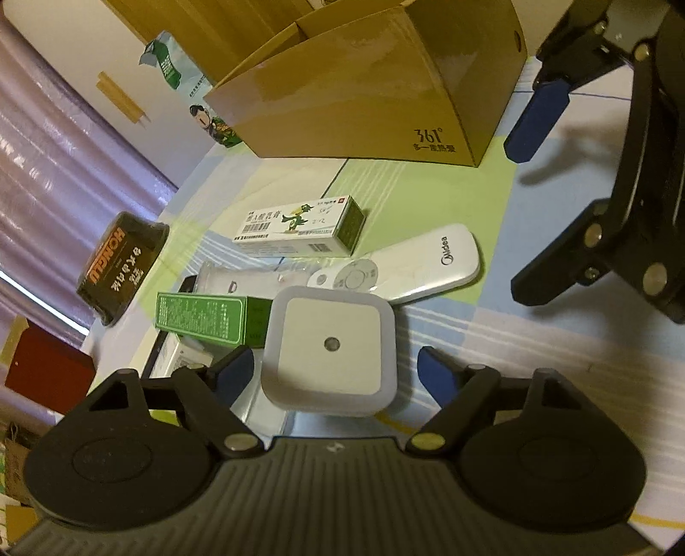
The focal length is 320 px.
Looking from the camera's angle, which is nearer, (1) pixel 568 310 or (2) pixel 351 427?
(1) pixel 568 310

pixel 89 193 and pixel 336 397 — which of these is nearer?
pixel 336 397

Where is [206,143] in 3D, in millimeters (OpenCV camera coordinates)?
(-368, -371, 807)

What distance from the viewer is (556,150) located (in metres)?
0.179

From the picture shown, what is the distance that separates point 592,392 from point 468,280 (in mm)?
91

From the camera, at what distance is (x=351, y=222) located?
0.233 meters

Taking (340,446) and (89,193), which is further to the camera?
(89,193)

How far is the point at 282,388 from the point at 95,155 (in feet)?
4.776

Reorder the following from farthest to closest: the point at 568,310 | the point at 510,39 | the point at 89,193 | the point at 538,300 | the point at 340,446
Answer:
the point at 89,193 > the point at 510,39 > the point at 568,310 > the point at 538,300 > the point at 340,446

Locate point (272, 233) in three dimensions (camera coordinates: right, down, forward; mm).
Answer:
(-53, -33, 261)

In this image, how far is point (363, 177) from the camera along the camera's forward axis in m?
0.282

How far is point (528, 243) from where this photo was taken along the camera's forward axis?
0.161m

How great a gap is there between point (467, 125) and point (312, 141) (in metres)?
0.179

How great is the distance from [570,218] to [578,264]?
102 millimetres

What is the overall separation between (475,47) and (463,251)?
0.156 m

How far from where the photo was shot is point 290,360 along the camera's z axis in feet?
0.451

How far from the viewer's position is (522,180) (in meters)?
0.184

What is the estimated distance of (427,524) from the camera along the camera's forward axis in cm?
3.8

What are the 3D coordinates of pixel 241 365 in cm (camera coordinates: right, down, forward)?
(-3.8, 3.8, 12.3)

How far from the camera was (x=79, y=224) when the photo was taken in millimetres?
1062

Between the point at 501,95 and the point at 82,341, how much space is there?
5.404ft

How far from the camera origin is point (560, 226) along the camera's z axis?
153 mm

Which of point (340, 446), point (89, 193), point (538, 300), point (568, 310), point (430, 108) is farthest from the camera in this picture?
point (89, 193)
